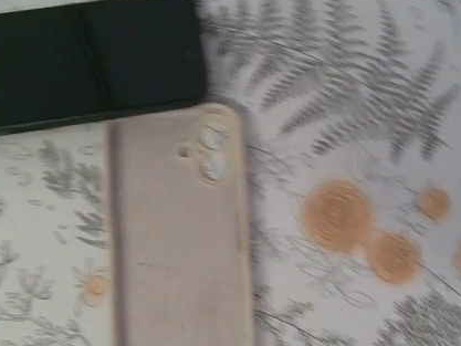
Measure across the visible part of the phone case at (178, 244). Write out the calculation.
Real size ~ 7.5 cm
Opposite edges: (110, 248), (247, 241)
Apparent size = sqrt((247 - 110)**2 + (248 - 241)**2) = 137 px
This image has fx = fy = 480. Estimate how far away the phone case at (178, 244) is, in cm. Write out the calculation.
Distance = focal length * real size / apparent size = 480 * 7.5 / 137 = 26.3 cm
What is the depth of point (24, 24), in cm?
25.7
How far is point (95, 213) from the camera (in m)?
0.263
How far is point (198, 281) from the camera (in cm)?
26.2
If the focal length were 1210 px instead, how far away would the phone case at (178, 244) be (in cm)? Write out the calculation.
Distance = focal length * real size / apparent size = 1210 * 7.5 / 137 = 66.2 cm
